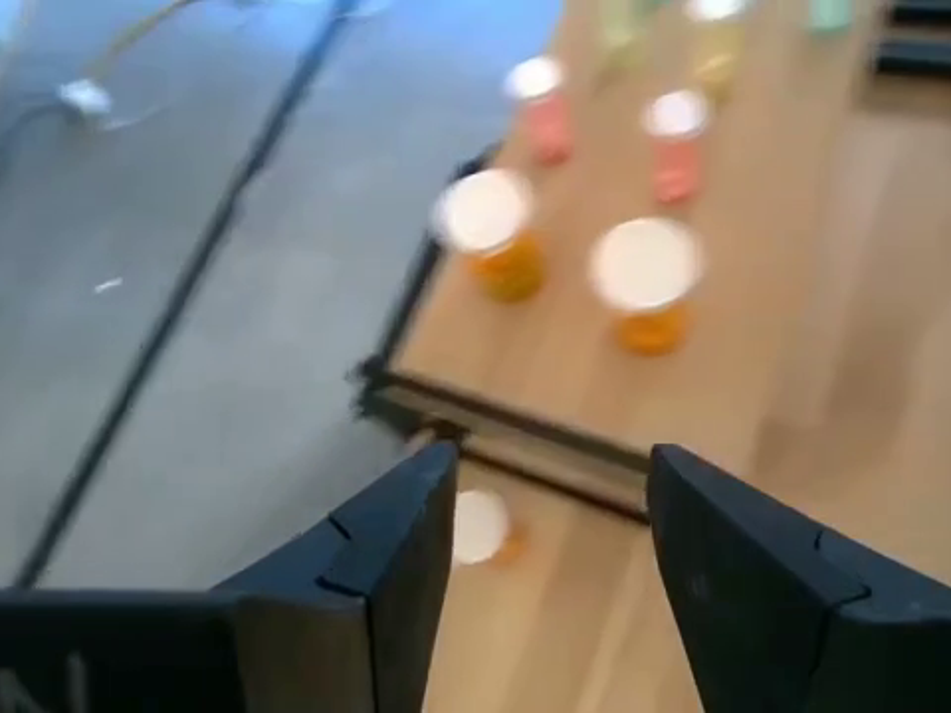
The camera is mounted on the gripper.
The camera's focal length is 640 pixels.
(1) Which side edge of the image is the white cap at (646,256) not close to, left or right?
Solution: left
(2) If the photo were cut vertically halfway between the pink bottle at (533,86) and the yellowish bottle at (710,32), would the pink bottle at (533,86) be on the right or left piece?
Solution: left
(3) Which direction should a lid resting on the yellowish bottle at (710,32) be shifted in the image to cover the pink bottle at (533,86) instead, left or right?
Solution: left
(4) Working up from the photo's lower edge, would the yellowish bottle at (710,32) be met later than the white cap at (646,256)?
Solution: yes
